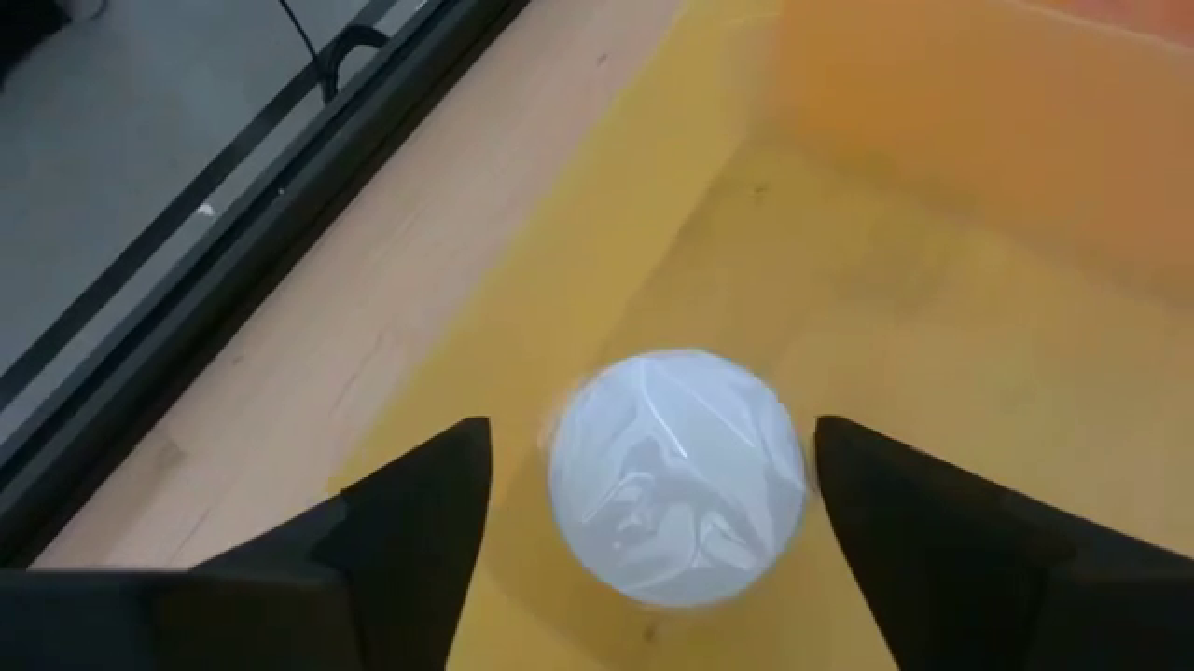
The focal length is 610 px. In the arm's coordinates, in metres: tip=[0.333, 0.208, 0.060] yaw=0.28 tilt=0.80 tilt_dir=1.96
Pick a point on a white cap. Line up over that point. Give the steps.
White cap: pixel (674, 479)
Where the gripper would land: (657, 446)
Error right in the image ≈ 0.002 m
Error up in the image ≈ -0.007 m
Image right, in the arm's axes = (cos(yaw), sin(yaw)) = (cos(0.28), sin(0.28)) = (0.961, 0.276)
Image up, in the arm's axes = (-sin(yaw), cos(yaw)) = (-0.276, 0.961)
Move = error right * image right + error up * image up = 0.002 * (0.961, 0.276) + (-0.007) * (-0.276, 0.961) = (0.004, -0.006) m
Target = tip + move = (0.333, 0.208) + (0.004, -0.006) = (0.337, 0.202) m
Distance to move = sqrt(0.004^2 + (-0.006)^2) = 0.007 m
Lined up before the move (within 0.02 m)? 0.007 < 0.02, so yes
